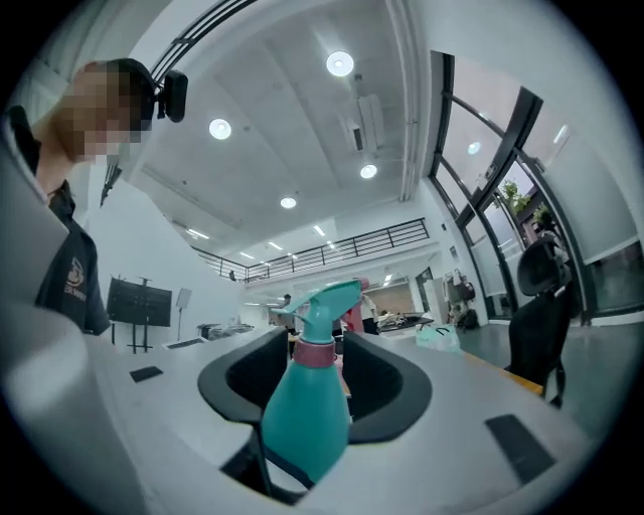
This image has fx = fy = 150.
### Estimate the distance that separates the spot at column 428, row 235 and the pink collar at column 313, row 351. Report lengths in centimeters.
Approximately 530.5 cm

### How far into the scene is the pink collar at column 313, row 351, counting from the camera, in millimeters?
Approximately 90 mm

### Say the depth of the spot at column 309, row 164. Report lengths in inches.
Approximately 141.5 in

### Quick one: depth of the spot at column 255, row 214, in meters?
Approximately 4.865 m

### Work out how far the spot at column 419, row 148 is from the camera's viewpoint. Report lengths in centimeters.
Approximately 298.9 cm

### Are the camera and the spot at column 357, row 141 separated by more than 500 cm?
No

